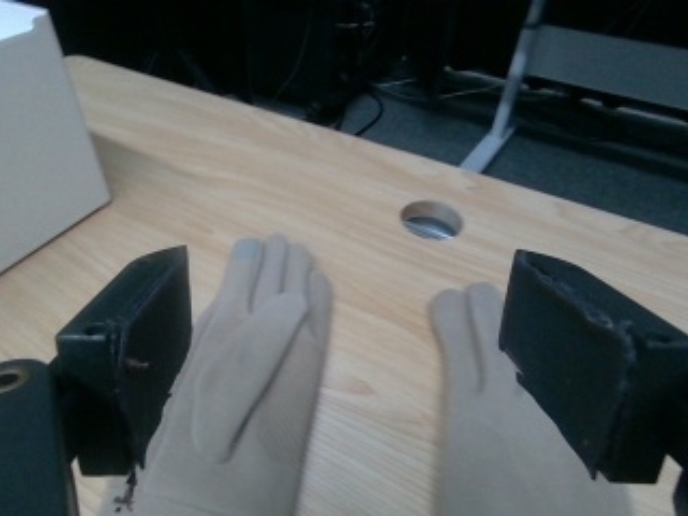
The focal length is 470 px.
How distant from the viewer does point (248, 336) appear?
26.5 cm

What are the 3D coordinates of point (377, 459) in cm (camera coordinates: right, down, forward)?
(1.6, 10.2, 23.8)

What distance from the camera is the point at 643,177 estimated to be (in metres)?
1.588

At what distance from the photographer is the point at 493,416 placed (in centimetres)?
24.1

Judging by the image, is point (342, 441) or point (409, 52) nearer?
point (342, 441)

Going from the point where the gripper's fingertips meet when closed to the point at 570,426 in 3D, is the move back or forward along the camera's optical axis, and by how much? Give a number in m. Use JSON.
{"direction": "back", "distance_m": 0.032}

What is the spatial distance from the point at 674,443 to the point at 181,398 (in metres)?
0.231

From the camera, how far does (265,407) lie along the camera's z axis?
240 mm

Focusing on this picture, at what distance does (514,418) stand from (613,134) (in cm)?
180.5

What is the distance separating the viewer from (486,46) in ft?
6.223

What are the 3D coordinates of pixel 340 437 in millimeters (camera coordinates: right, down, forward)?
(-2, 94, 245)

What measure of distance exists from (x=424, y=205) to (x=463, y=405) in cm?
19.4

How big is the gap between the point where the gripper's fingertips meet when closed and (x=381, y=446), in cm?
15.9

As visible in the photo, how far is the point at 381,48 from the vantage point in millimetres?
1942

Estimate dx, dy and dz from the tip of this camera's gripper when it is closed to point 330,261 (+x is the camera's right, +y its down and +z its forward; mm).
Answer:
(-9, -6, 229)

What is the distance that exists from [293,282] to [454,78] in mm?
1877

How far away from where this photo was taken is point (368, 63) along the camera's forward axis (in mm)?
1878

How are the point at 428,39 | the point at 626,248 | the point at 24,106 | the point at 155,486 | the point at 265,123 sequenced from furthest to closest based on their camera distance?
the point at 428,39 > the point at 265,123 > the point at 626,248 > the point at 24,106 > the point at 155,486

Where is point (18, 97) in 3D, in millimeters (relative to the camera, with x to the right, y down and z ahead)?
(-206, -101, 275)

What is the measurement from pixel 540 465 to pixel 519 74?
60.17 inches

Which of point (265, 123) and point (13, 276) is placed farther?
point (265, 123)

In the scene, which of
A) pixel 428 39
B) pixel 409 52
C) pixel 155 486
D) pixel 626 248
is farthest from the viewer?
pixel 409 52

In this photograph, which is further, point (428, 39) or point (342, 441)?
point (428, 39)

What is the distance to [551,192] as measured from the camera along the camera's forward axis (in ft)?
4.915

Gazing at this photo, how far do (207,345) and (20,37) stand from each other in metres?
0.218

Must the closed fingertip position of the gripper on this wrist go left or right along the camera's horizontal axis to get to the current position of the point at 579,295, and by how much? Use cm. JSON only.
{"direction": "right", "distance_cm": 4.0}

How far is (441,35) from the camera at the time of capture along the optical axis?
1.569 metres
